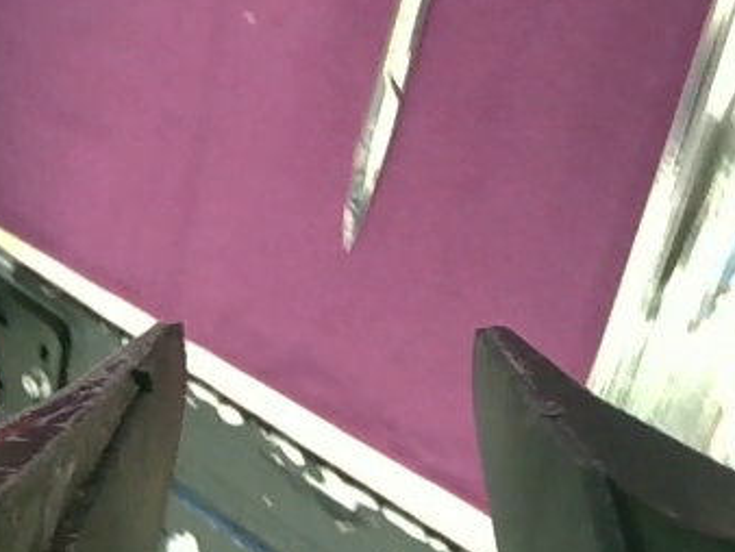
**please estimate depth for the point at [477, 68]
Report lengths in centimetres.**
~27.2 centimetres

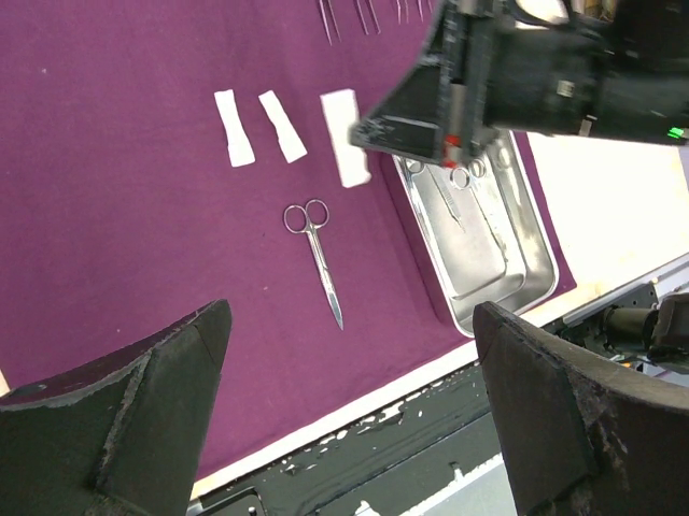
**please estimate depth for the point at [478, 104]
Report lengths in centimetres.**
~23.7 centimetres

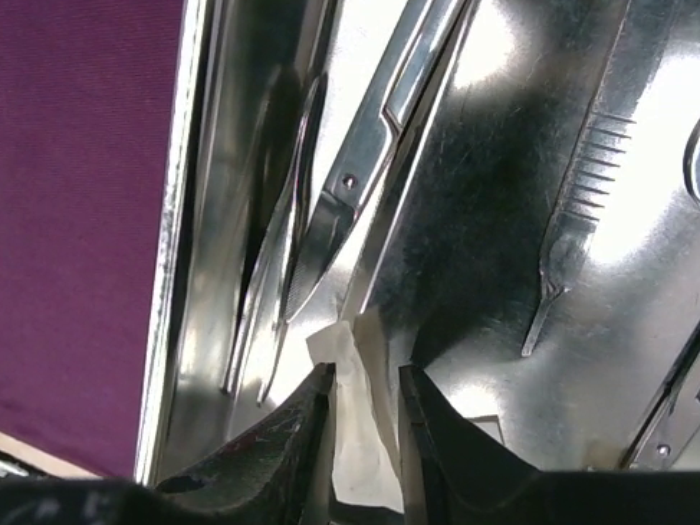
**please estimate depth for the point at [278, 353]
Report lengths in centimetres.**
~16.1 centimetres

